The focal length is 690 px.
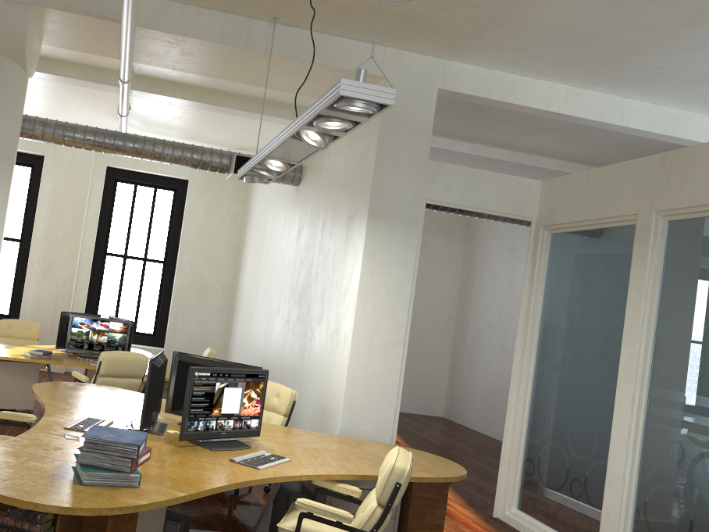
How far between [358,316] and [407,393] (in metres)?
8.02

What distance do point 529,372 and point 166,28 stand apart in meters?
4.82

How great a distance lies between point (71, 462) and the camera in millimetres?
3707

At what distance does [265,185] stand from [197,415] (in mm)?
7558

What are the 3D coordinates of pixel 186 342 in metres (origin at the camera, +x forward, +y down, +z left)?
(12.95, 1.47, 3.21)

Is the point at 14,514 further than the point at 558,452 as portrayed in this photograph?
No

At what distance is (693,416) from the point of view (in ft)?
17.8

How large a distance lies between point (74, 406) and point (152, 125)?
6.82 meters

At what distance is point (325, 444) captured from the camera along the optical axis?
559cm

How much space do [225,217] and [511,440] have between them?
25.3 ft

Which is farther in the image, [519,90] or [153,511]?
[519,90]

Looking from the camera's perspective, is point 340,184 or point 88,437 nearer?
point 88,437

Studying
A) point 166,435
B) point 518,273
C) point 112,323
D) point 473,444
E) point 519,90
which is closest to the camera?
point 166,435

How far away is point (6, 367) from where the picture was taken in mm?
7783

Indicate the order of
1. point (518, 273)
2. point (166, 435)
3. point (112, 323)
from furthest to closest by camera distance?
1. point (518, 273)
2. point (112, 323)
3. point (166, 435)

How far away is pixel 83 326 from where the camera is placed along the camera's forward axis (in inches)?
339

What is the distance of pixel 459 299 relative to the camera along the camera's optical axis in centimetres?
1483

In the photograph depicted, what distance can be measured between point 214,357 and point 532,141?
17.3 feet

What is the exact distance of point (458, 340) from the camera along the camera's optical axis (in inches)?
574

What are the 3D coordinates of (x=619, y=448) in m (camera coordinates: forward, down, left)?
(5.91, 1.44, -2.05)

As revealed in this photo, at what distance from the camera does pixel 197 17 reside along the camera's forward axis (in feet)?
20.7

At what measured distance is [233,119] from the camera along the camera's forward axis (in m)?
10.2

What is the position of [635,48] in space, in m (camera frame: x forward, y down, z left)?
(6.55, -1.89, -2.40)
